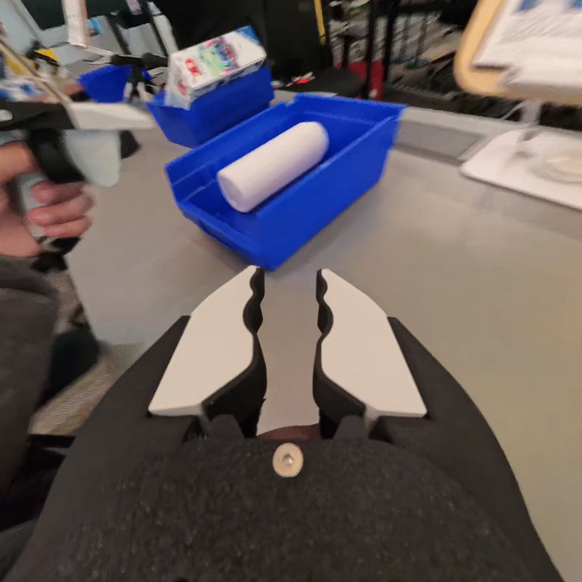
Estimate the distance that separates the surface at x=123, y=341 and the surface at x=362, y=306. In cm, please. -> 32
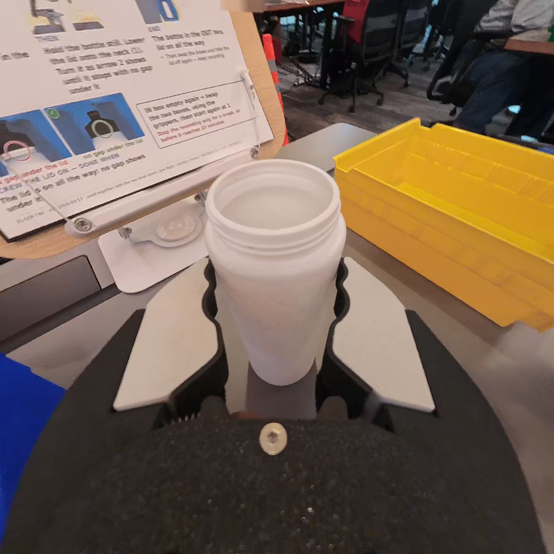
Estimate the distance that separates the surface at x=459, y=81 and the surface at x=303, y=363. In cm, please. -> 211
